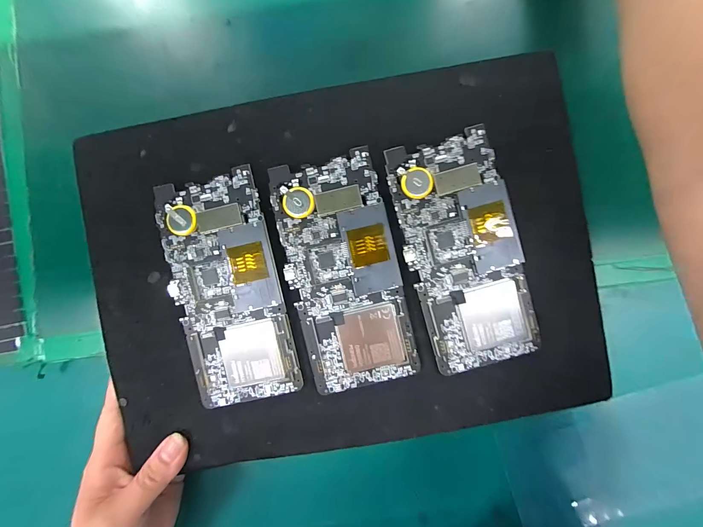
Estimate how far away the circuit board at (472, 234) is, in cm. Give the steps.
Opposite edges: (434, 146), (491, 364)
Physical size ≈ 14.9 cm
Size in pixels = √((491 - 434)² + (364 - 146)²) = 225 px
Focal length ≈ 300 px
Distance from the camera = focal length × physical size / size in pixels = 300 × 14.9 / 225 = 19.9 cm
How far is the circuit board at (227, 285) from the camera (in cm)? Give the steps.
Opposite edges: (195, 183), (249, 401)
Physical size ≈ 15.1 cm
Size in pixels = √((249 - 195)² + (401 - 183)²) = 225 px
Distance from the camera = focal length × physical size / size in pixels = 300 × 15.1 / 225 = 20.1 cm
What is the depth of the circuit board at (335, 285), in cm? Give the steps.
Opposite edges: (314, 166), (367, 385)
Physical size ≈ 15.1 cm
Size in pixels = √((367 - 314)² + (385 - 166)²) = 225 px
Distance from the camera = focal length × physical size / size in pixels = 300 × 15.1 / 225 = 20.1 cm
